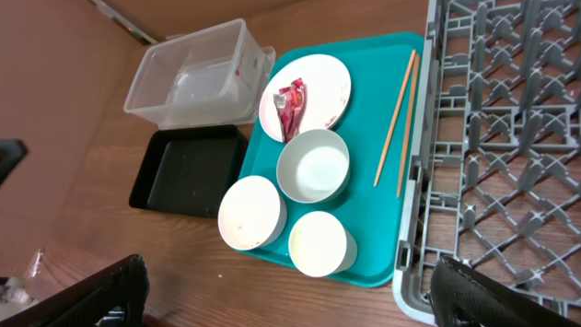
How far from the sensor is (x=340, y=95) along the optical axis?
1.708ft

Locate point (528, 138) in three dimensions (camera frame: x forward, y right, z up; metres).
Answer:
(0.333, 0.266, 0.028)

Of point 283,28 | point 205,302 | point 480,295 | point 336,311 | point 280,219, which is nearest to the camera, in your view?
point 480,295

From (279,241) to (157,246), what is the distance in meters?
0.292

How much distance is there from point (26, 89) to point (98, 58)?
0.223 meters

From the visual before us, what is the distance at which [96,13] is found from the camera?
3.047ft

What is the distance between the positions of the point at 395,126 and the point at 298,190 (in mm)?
181

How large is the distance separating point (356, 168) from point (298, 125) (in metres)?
0.142

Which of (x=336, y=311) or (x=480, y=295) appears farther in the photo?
(x=336, y=311)

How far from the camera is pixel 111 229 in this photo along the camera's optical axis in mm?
714

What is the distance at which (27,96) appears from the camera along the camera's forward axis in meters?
0.796

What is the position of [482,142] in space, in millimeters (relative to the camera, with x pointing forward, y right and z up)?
(390, 252, 28)

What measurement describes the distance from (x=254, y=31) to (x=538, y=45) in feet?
1.871

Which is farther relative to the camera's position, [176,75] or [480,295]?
[176,75]

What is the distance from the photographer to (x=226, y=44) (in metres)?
0.665

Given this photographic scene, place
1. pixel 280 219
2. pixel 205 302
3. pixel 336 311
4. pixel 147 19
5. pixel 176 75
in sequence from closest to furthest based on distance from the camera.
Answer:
1. pixel 336 311
2. pixel 280 219
3. pixel 205 302
4. pixel 176 75
5. pixel 147 19

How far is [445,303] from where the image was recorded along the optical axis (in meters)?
0.089

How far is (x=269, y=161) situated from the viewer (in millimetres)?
557

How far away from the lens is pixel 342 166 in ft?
1.538

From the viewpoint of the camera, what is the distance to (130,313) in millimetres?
86

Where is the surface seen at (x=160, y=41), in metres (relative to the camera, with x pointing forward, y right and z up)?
(1.018, -0.447, 0.418)

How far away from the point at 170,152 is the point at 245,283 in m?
0.378

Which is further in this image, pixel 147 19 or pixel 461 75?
pixel 147 19
